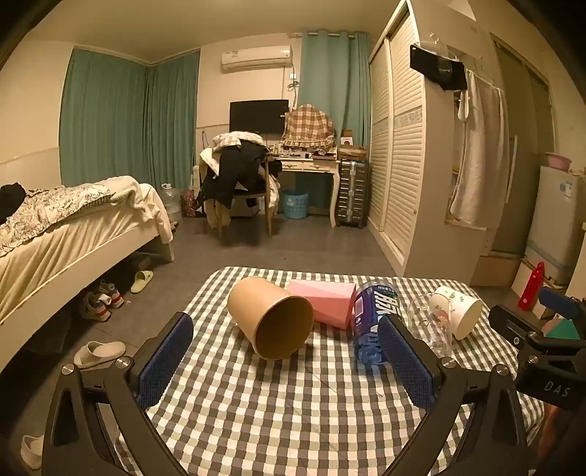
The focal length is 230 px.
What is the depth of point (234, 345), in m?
0.27
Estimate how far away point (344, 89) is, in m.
2.10
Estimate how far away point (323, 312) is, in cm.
29.4
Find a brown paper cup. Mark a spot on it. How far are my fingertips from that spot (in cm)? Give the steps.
Where the fingertips would meet: at (284, 309), depth: about 13.1 cm
Brown paper cup: at (275, 319), depth: about 30.6 cm
Forward = object depth - fingertip depth = 30.6 - 13.1 = 17.5 cm
Right of the fingertips: about -1.3 cm
Down from the fingertips: about 6.2 cm
Total distance = sqrt(forward^2 + right^2 + down^2) = sqrt(17.5^2 + (-1.3)^2 + 6.2^2) = 18.6 cm
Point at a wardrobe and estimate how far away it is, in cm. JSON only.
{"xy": [416, 137], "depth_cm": 116.1}
